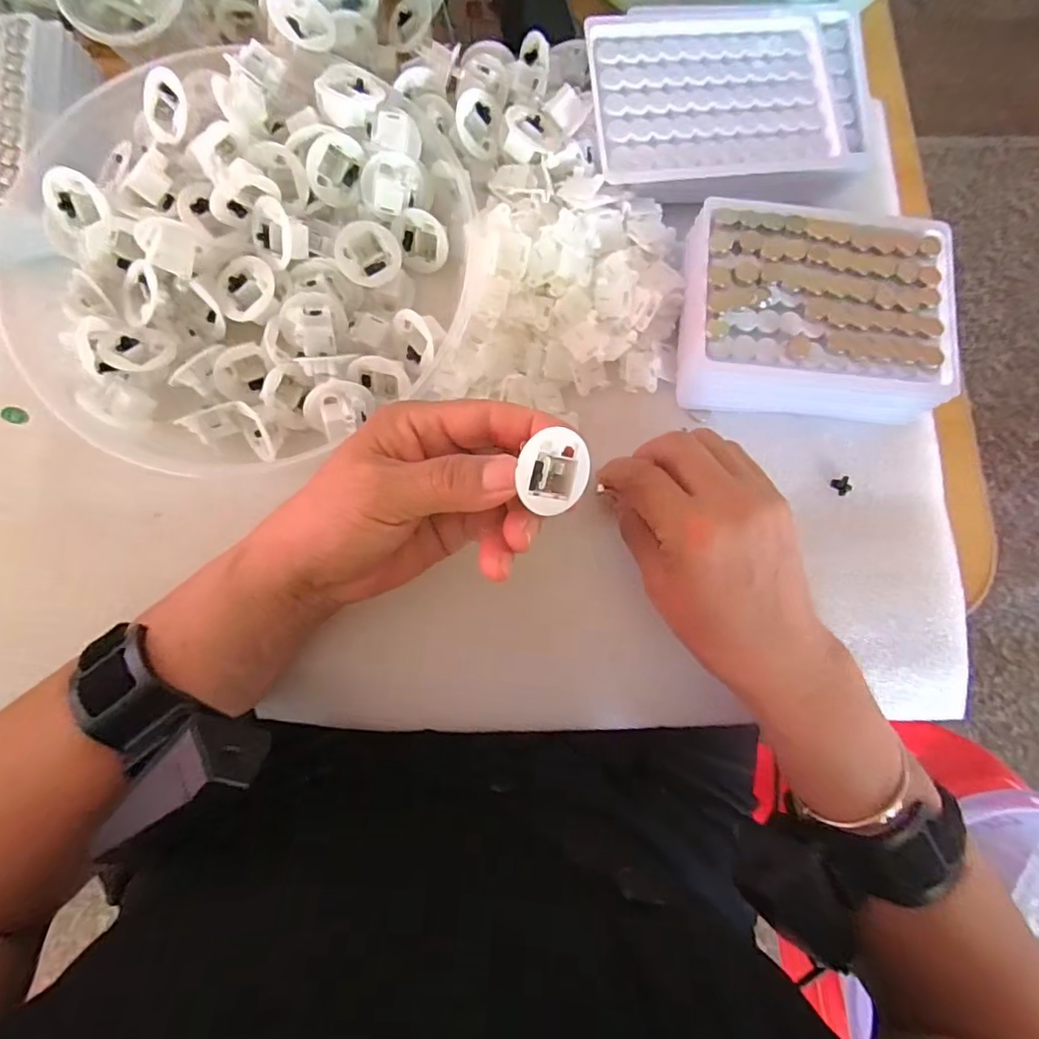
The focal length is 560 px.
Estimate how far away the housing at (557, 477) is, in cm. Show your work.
Opposite edges: (552, 426), (552, 516)
Physical size ≈ 3.5 cm
Size in the image = 516 - 426 = 90 px
Depth = focal length * physical size / size in the image = 560 * 3.5 / 90 = 21.8 cm
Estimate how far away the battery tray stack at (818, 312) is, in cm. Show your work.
Opposite edges: (680, 314), (956, 314)
Physical size ≈ 14.6 cm
Size in the image = 956 - 680 = 276 px
Depth = focal length * physical size / size in the image = 560 * 14.6 / 276 = 29.6 cm
